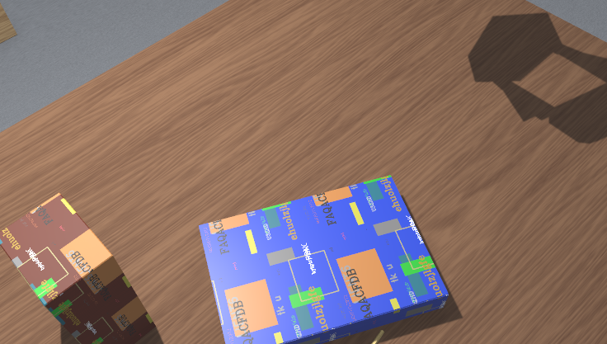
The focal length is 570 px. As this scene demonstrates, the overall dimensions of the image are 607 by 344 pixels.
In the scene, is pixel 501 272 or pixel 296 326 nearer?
pixel 296 326

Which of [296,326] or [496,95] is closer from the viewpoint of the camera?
[296,326]

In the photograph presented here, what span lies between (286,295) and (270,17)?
0.494m

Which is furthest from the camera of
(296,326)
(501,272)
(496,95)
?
(496,95)

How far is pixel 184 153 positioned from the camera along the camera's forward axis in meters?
0.761

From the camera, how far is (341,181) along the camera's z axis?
73.0 centimetres

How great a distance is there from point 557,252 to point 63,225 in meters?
0.531

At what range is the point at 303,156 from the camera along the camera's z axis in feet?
2.475

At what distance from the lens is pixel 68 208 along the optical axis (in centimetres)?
51.6

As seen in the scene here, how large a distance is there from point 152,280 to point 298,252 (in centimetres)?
17.1

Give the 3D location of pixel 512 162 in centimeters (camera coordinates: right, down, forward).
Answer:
(26.7, -1.3, 74.3)

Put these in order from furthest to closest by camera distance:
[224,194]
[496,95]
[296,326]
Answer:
1. [496,95]
2. [224,194]
3. [296,326]

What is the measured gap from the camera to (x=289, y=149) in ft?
2.498

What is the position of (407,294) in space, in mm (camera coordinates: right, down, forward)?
(109, 128, 602)

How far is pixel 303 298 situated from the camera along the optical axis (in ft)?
1.972

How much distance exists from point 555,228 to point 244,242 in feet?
1.198

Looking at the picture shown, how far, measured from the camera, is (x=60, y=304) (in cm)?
47.6

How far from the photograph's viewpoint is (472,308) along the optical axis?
24.72 inches

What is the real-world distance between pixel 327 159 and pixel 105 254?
1.123 ft

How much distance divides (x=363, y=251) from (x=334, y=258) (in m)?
0.033

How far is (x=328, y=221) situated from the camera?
656mm

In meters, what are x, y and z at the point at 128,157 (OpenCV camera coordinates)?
(-0.233, -0.019, 0.758)

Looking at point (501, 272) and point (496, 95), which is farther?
point (496, 95)
